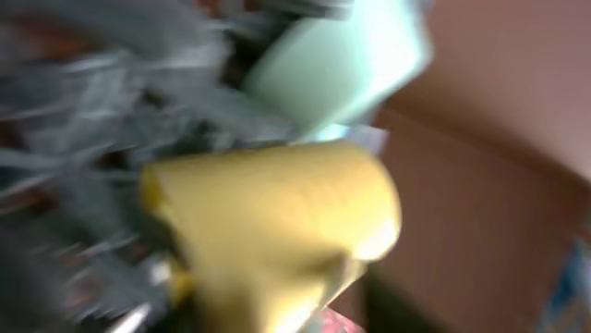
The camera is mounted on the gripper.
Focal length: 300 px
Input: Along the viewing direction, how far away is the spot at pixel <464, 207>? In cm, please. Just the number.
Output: 105.2
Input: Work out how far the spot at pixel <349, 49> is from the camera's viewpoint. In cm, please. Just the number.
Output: 14.9
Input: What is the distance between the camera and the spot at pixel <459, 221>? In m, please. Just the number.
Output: 1.050
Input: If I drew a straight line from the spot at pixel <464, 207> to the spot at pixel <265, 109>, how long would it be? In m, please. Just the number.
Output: 1.079
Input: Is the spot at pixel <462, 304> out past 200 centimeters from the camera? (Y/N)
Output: N
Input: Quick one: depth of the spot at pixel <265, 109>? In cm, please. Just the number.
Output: 18.1
